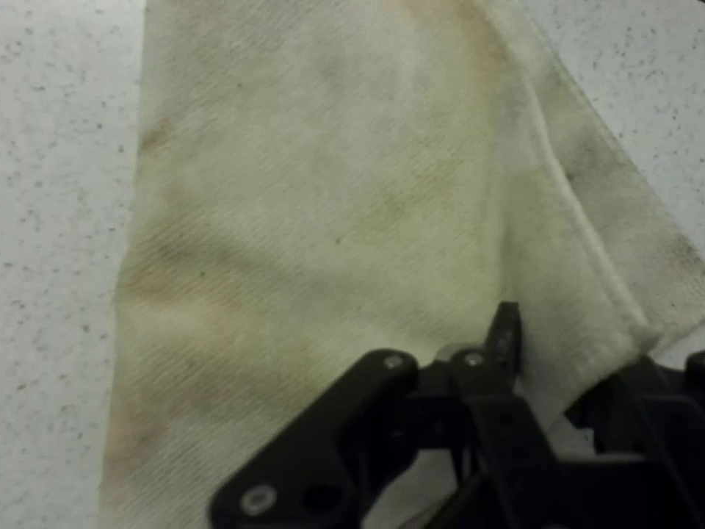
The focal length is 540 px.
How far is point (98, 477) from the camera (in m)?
0.18
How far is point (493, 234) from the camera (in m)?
0.18
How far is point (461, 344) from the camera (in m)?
0.14
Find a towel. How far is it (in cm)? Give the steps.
Pixel: (390, 182)
Endpoints: (123, 264), (704, 264)
Apparent size = 704 - 123 = 581 px
True size ≈ 20.3 cm
Distance = focal length × true size / apparent size = 540 × 20.3 / 581 = 18.9 cm
